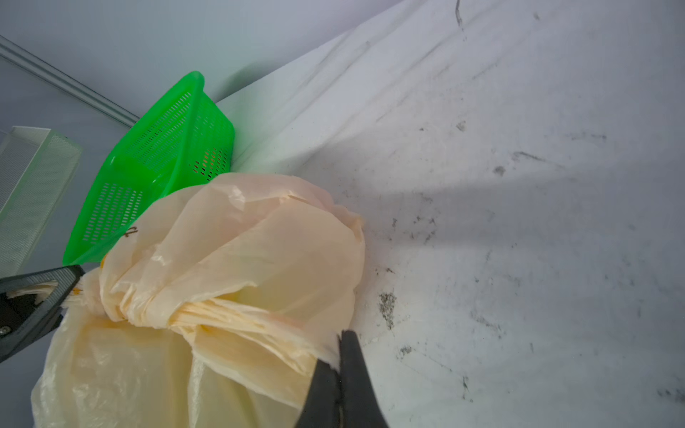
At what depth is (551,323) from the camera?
0.152 meters

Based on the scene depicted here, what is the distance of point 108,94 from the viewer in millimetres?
633

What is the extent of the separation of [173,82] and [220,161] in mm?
328

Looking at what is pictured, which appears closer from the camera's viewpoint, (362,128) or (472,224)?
(472,224)

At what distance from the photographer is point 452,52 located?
265 millimetres

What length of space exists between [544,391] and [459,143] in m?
0.179

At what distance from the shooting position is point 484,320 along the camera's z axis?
0.170m

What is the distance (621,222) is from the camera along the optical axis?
0.152 meters

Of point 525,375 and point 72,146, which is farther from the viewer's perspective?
point 72,146

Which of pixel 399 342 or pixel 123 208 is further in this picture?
pixel 123 208

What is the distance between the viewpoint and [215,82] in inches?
21.43

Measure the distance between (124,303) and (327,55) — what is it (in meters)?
0.395

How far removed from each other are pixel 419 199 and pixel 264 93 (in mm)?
372

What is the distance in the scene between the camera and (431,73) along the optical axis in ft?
0.885

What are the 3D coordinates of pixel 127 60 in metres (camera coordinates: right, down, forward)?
(-0.463, -0.301, 0.526)

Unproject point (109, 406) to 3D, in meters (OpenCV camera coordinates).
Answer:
(-0.135, 0.111, 0.142)

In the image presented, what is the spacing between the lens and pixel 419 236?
0.215 m

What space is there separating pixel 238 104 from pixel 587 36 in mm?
518

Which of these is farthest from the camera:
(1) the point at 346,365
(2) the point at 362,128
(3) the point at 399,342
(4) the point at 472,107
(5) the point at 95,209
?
(5) the point at 95,209

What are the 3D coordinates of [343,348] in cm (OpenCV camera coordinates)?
(0.2, 4.4, 8.0)

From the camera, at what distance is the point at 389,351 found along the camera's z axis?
0.194 metres

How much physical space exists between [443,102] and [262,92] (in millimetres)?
350

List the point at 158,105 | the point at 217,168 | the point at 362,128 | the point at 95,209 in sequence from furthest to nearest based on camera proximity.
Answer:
the point at 95,209, the point at 158,105, the point at 217,168, the point at 362,128
